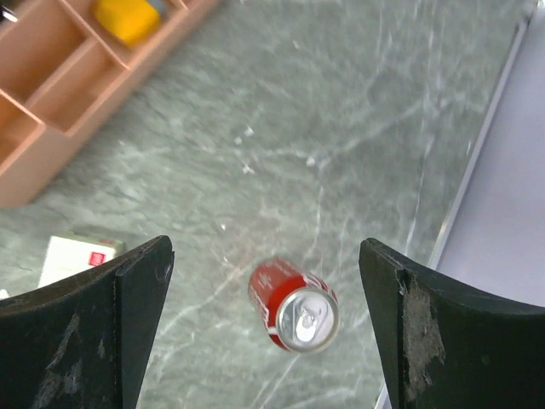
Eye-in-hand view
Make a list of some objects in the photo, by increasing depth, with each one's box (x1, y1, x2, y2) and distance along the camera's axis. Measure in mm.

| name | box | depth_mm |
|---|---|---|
| red soda can | [248, 257, 339, 353] | 265 |
| brown compartment tray | [0, 0, 221, 209] | 269 |
| yellow object | [93, 0, 162, 47] | 294 |
| white box | [38, 232, 124, 288] | 296 |

